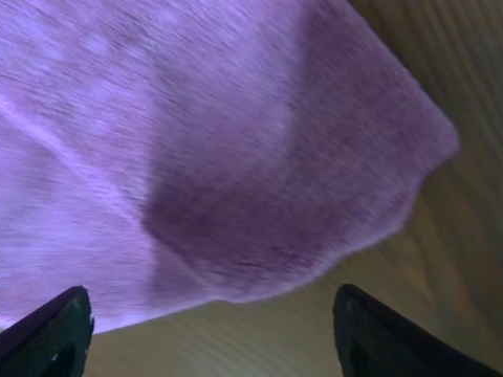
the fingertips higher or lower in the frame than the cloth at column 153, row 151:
Lower
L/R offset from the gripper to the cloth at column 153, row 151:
Left: 2.2 cm
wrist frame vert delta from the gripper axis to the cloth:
Up: 2.6 cm
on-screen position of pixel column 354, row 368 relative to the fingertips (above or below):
Below
